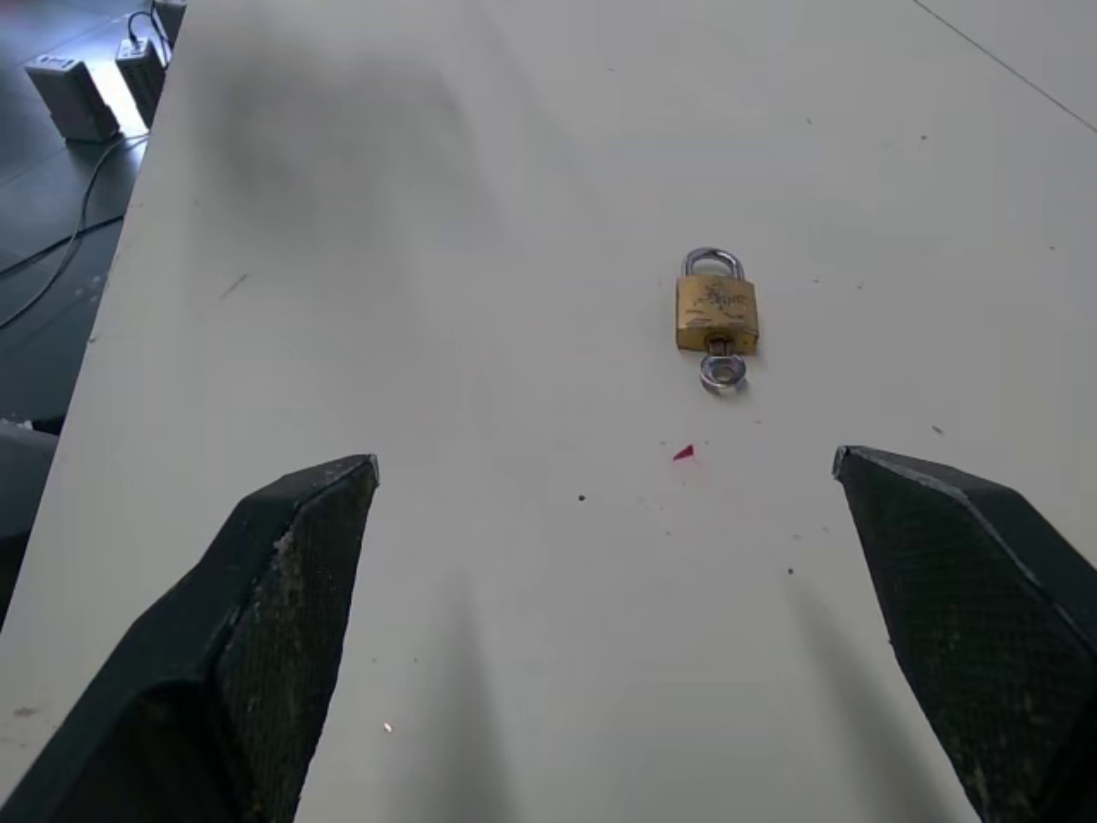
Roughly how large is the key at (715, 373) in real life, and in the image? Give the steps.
Physical size ~ 1.4 cm
Edges: (704, 386), (734, 353)
Size in pixels = sqrt((734 - 704)**2 + (386 - 353)**2) = 45 px
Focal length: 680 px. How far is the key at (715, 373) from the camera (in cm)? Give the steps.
Depth = focal length * physical size / size in pixels = 680 * 1.4 / 45 = 21.2 cm
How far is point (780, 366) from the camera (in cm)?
21.4
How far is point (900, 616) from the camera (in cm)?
8.6
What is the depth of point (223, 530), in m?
0.073
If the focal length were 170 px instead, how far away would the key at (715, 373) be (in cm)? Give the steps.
Depth = focal length * physical size / size in pixels = 170 * 1.4 / 45 = 5.3 cm
